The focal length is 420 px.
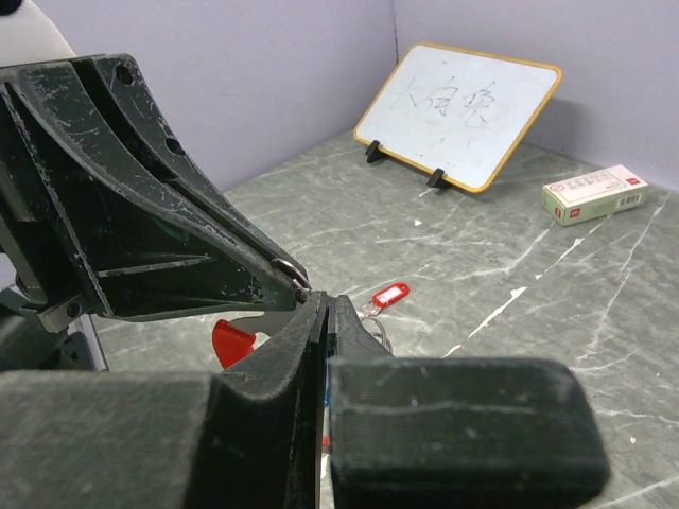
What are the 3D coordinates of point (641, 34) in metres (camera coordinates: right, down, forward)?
(0.374, -0.277, 0.526)

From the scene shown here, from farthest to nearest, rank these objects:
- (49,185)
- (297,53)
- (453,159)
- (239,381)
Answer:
(297,53) → (453,159) → (49,185) → (239,381)

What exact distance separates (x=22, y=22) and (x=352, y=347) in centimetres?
17.2

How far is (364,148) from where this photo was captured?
78.8 centimetres

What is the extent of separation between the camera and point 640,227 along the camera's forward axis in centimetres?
52.2

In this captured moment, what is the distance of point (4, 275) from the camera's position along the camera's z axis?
0.590m

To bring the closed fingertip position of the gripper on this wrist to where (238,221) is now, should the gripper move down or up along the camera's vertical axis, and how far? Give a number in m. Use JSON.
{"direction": "up", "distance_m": 0.029}

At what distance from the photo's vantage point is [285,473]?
0.199ft

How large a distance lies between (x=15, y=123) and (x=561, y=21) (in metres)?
0.682

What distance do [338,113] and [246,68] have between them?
0.728 ft

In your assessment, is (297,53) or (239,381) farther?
(297,53)

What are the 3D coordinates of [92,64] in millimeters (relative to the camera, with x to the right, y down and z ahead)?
(-95, -70, 154)

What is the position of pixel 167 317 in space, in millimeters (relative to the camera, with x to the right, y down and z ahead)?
(-78, 28, 179)

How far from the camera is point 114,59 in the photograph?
0.529 feet

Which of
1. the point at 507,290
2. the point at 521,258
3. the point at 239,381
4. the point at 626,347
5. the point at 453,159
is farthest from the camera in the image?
the point at 453,159

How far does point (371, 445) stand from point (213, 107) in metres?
0.746

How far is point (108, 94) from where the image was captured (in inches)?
6.13

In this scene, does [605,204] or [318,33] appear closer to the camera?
[605,204]

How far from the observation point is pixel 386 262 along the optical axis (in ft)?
1.804

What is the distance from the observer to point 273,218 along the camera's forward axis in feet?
2.185

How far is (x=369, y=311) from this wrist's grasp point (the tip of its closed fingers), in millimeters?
347

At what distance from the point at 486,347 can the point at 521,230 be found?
19.6 cm

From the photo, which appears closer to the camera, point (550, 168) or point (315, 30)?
point (550, 168)

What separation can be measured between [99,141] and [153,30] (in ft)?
1.828

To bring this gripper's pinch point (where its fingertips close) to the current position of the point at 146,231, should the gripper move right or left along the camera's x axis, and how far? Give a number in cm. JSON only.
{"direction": "left", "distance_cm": 7.7}

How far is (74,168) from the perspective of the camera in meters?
0.153

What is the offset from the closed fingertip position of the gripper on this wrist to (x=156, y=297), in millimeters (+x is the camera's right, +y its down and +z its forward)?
(-80, 3, 31)
